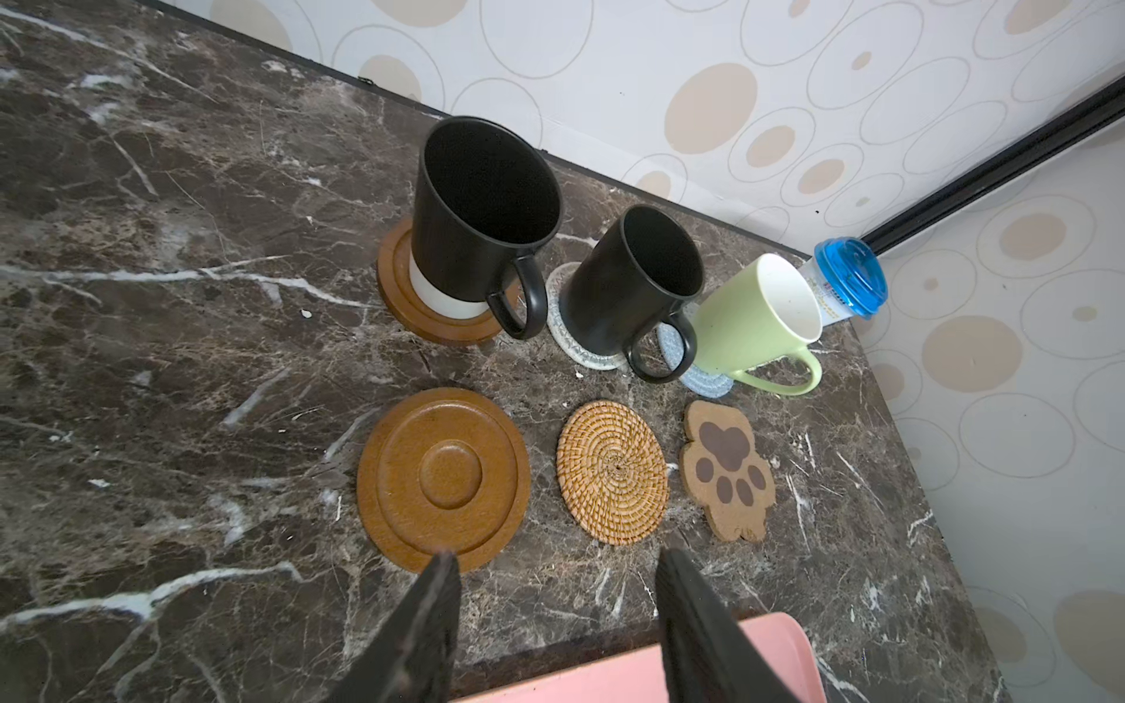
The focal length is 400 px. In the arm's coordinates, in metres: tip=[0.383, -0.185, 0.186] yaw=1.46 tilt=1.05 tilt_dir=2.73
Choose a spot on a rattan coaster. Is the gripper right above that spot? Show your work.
Rattan coaster: pixel (611, 457)
Going straight down, the gripper lands at: (414, 588)
Offset right in the picture ≈ 0.139 m
Offset up in the picture ≈ 0.085 m
Picture right, in the arm's axes = (cos(yaw), sin(yaw)) = (cos(1.46), sin(1.46)) = (0.111, 0.994)
Picture up, in the arm's axes = (-sin(yaw), cos(yaw)) = (-0.994, 0.111)
Move = offset right · picture right + offset up · picture up = 0.139 · (0.111, 0.994) + 0.085 · (-0.994, 0.111) = (-0.069, 0.148) m
Goal = tip + move = (0.383, -0.185) + (-0.069, 0.148) = (0.314, -0.037) m
Length of the move = √((-0.069)² + 0.148²) = 0.163 m
Lined up (within 0.02 m)? 0.163 ≥ 0.02, so no
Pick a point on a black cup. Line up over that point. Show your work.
Black cup: pixel (486, 196)
Going straight down, the gripper lands at: (414, 588)
Offset right in the picture ≈ -0.001 m
Offset up in the picture ≈ 0.224 m
Picture right, in the arm's axes = (cos(yaw), sin(yaw)) = (cos(1.46), sin(1.46)) = (0.111, 0.994)
Picture up, in the arm's axes = (-sin(yaw), cos(yaw)) = (-0.994, 0.111)
Move = offset right · picture right + offset up · picture up = -0.001 · (0.111, 0.994) + 0.224 · (-0.994, 0.111) = (-0.223, 0.024) m
Goal = tip + move = (0.383, -0.185) + (-0.223, 0.024) = (0.160, -0.161) m
Length of the move = √((-0.223)² + 0.024²) = 0.224 m
Lined up to begin with (within 0.02 m)? 0.224 ≥ 0.02, so no
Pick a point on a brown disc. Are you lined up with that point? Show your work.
Brown disc: pixel (443, 479)
Going straight down, the gripper lands at: (414, 588)
Offset right in the picture ≈ 0.008 m
Offset up in the picture ≈ 0.057 m
Picture right, in the arm's axes = (cos(yaw), sin(yaw)) = (cos(1.46), sin(1.46)) = (0.111, 0.994)
Picture up, in the arm's axes = (-sin(yaw), cos(yaw)) = (-0.994, 0.111)
Move = offset right · picture right + offset up · picture up = 0.008 · (0.111, 0.994) + 0.057 · (-0.994, 0.111) = (-0.056, 0.014) m
Goal = tip + move = (0.383, -0.185) + (-0.056, 0.014) = (0.327, -0.171) m
Length of the move = √((-0.056)² + 0.014²) = 0.058 m
Lined up (within 0.02 m)? 0.058 ≥ 0.02, so no
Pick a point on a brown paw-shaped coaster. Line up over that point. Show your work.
Brown paw-shaped coaster: pixel (728, 479)
Going straight down, the gripper lands at: (414, 588)
Offset right in the picture ≈ 0.269 m
Offset up in the picture ≈ 0.080 m
Picture right, in the arm's axes = (cos(yaw), sin(yaw)) = (cos(1.46), sin(1.46)) = (0.111, 0.994)
Picture up, in the arm's axes = (-sin(yaw), cos(yaw)) = (-0.994, 0.111)
Move = offset right · picture right + offset up · picture up = 0.269 · (0.111, 0.994) + 0.080 · (-0.994, 0.111) = (-0.050, 0.276) m
Goal = tip + move = (0.383, -0.185) + (-0.050, 0.276) = (0.333, 0.091) m
Length of the move = √((-0.050)² + 0.276²) = 0.280 m
Lined up to begin with (within 0.02 m)? 0.280 ≥ 0.02, so no
